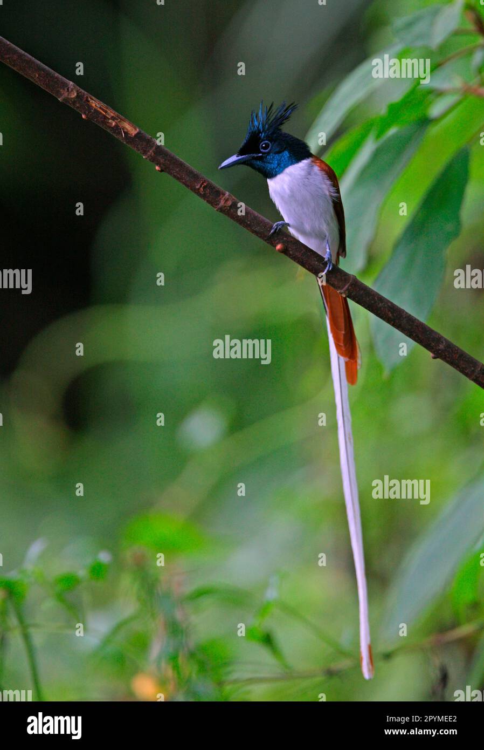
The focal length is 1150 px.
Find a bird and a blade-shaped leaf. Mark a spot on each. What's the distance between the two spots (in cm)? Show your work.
Bird: pixel (326, 237), depth: about 91.2 cm
Blade-shaped leaf: pixel (420, 258), depth: about 84.1 cm
Offset across the image: about 6.8 cm
Depth offset = 91.2 - 84.1 = 7.1 cm
Total distance = sqrt(offset across the image^2 + depth offset^2) = sqrt(6.8^2 + 7.1^2) = 9.8 cm
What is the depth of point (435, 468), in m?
1.179
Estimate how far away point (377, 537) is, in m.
1.206
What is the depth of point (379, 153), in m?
0.869
